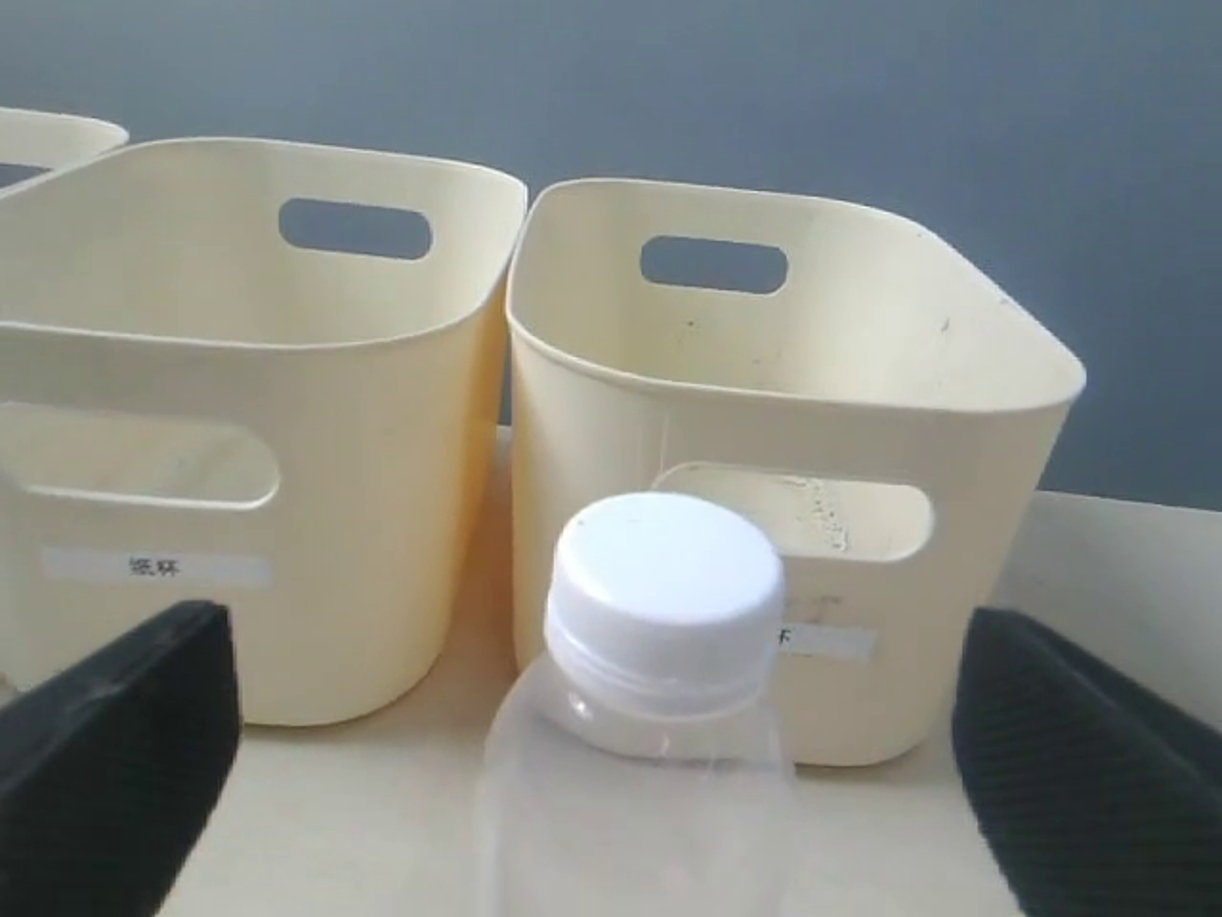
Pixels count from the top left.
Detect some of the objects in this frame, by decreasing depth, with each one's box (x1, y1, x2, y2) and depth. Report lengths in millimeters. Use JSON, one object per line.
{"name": "cream plastic basket", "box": [0, 107, 128, 170], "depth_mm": 463}
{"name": "cream plastic basket", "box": [508, 180, 1085, 764], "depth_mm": 245}
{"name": "cream plastic basket", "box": [0, 139, 525, 724], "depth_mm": 245}
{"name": "clear plastic bottle", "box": [479, 493, 794, 917], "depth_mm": 152}

